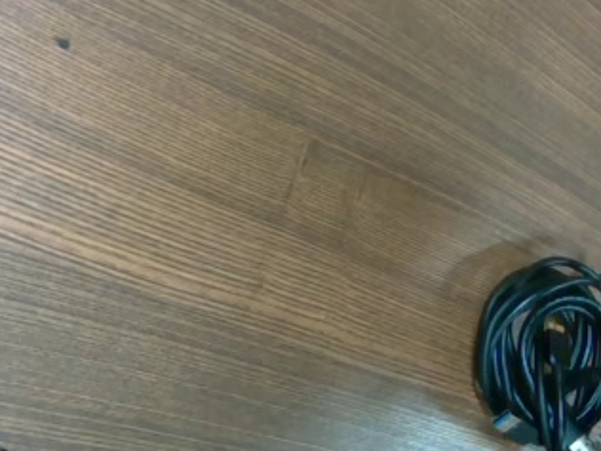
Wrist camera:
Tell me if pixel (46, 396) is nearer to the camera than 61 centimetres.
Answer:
Yes
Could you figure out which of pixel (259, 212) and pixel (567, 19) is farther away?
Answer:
I think pixel (567, 19).
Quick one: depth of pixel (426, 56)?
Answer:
That's 36.1 centimetres.
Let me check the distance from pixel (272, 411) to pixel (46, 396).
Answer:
~10.4 centimetres
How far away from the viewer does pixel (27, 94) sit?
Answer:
Roughly 26.3 centimetres.
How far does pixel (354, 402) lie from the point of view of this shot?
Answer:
31.9 centimetres or so.
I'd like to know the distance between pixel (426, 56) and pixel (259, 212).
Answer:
14.2 centimetres
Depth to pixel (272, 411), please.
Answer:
It's 29.8 centimetres away.
